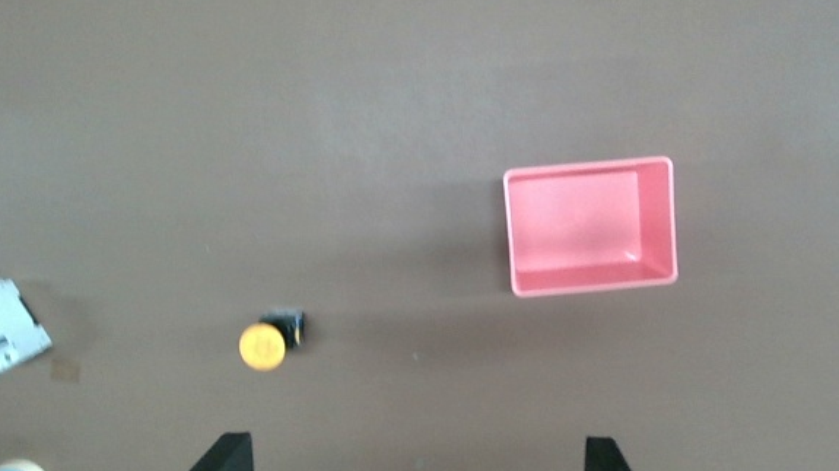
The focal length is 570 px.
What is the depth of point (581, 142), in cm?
54.3
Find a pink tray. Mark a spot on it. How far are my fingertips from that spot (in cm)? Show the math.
Where the fingertips would meet: at (424, 451), depth ≈ 16.4 cm
Pink tray: at (590, 225), depth ≈ 55.0 cm
Forward = object depth - fingertip depth = 55.0 - 16.4 = 38.6 cm
Right of the fingertips ≈ 13.6 cm
Down from the fingertips ≈ -8.0 cm
Total distance = √(forward² + right² + down²) = √(38.6² + 13.6² + (-8.0)²) = 41.7 cm
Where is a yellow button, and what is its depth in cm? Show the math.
Position in the image: (261, 346)
Edge pixels: (262, 324), (262, 371)
Size in the image = 371 - 324 = 47 px
Real size ≈ 4.0 cm
Distance from the camera = focal length × real size / size in the image = 570 × 4.0 / 47 = 48.5 cm
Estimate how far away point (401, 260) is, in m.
0.555
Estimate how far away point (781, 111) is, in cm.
54.1
